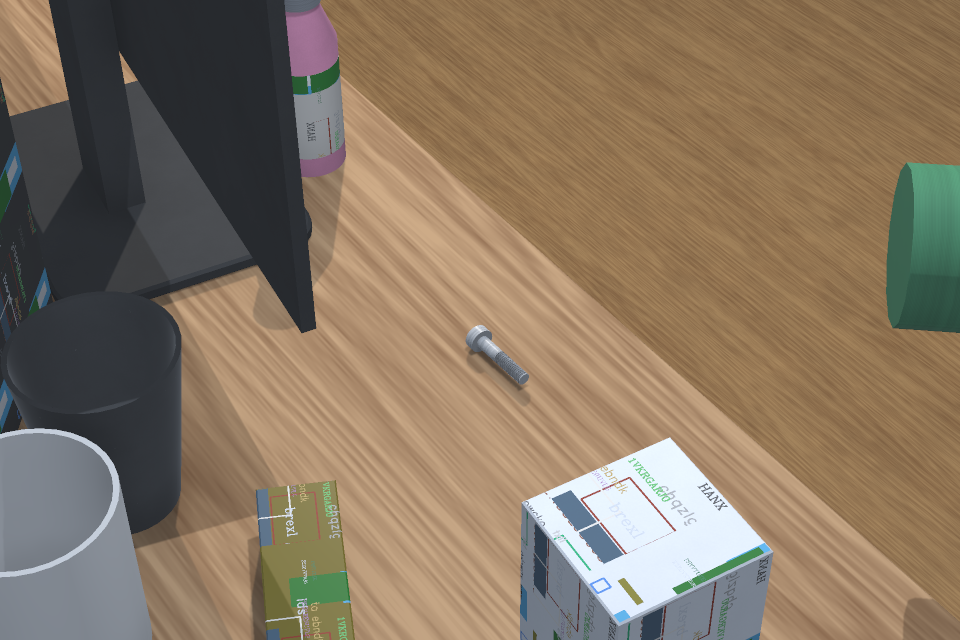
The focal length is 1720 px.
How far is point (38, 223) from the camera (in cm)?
110.5
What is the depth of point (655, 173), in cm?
253.8
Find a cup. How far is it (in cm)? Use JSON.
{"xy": [102, 371], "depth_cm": 93.4}
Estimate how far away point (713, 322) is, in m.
2.297
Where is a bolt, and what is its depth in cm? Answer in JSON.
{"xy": [485, 344], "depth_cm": 101.7}
